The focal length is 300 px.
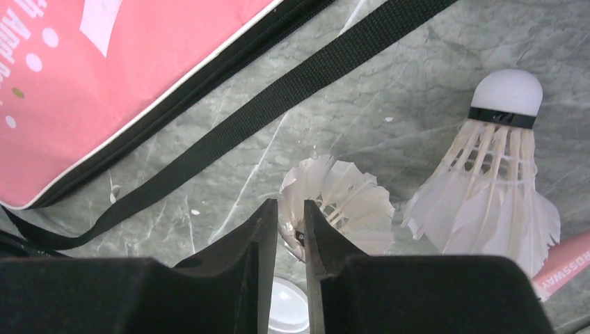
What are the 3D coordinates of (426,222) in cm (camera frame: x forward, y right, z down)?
(13.9, 5.8, 2.6)

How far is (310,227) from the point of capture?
0.101m

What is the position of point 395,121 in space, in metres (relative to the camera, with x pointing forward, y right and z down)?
(0.170, 0.054, -0.025)

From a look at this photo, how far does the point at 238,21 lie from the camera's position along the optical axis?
0.155 m

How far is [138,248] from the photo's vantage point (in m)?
0.299

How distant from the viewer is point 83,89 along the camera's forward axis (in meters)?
0.206

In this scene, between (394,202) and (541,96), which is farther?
(394,202)

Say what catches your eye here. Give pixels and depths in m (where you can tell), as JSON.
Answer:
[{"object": "shuttlecock", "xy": [348, 202]}, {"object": "black strap", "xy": [267, 106], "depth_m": 0.188}]

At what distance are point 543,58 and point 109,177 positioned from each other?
313 mm

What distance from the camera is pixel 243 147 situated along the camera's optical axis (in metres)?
0.207

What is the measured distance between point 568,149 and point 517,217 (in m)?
0.059

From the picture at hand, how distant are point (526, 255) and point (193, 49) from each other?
192 mm

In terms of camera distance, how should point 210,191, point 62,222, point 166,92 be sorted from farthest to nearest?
1. point 62,222
2. point 210,191
3. point 166,92

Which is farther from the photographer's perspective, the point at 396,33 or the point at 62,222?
the point at 62,222

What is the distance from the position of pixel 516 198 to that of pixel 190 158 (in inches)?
7.89

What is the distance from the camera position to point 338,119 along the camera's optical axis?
0.588 feet

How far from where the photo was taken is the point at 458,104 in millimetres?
156

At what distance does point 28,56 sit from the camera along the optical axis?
205 mm
